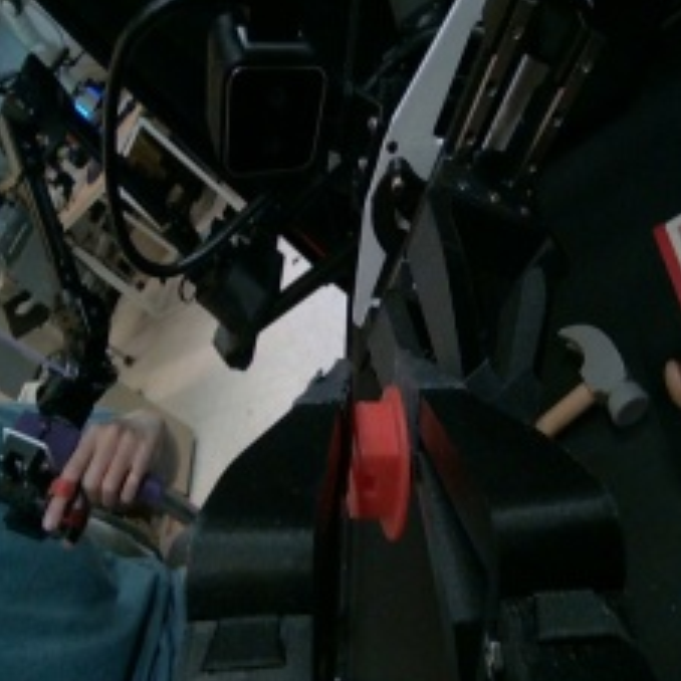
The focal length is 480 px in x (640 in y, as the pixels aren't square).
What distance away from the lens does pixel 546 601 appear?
0.07m

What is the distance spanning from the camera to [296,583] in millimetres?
72

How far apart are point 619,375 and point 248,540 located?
1.223 ft

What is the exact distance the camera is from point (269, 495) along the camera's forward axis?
0.08 meters

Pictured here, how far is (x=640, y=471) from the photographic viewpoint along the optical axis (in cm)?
35.6

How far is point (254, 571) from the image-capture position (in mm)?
72

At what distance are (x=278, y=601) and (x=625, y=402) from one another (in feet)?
1.19

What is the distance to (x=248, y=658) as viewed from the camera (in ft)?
0.23

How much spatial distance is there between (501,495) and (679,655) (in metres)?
0.32

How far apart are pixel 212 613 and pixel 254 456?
0.03 metres

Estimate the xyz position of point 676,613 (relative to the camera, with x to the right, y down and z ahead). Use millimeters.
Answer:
(223, 136, 308)

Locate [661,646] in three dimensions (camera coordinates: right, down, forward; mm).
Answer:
(211, 151, 306)

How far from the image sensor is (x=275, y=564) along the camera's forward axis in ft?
0.24

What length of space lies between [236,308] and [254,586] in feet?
2.59

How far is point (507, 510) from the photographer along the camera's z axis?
0.07m

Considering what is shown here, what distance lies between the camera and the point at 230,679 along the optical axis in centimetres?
6.8

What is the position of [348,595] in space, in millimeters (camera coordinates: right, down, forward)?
(8, 203, 505)
